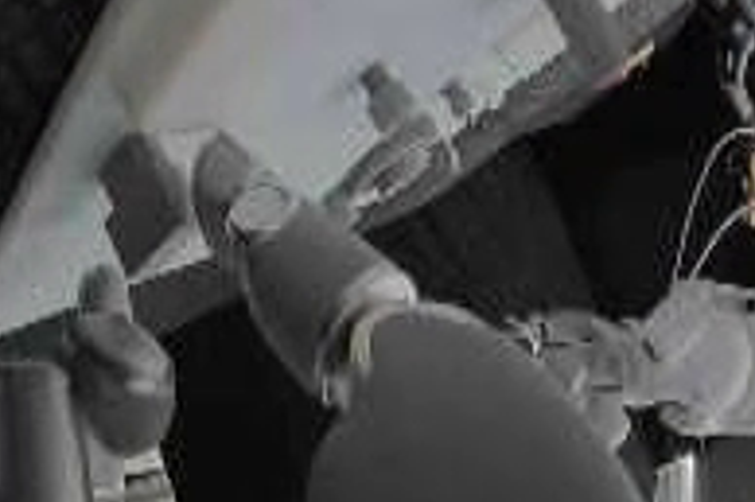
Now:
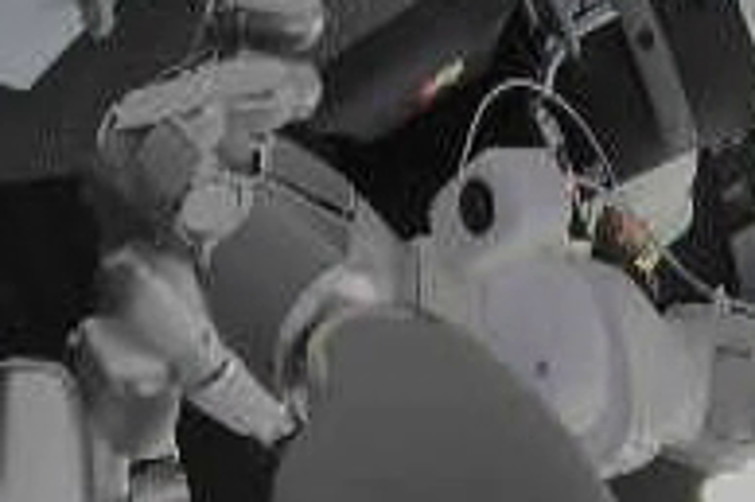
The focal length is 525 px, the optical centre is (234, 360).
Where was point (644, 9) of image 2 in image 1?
out of view
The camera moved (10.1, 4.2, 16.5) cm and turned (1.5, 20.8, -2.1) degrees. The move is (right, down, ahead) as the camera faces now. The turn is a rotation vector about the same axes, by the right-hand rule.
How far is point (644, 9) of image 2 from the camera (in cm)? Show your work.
In image 1: out of view, so can't triangulate
Depth by eye ≈ 84.2 cm
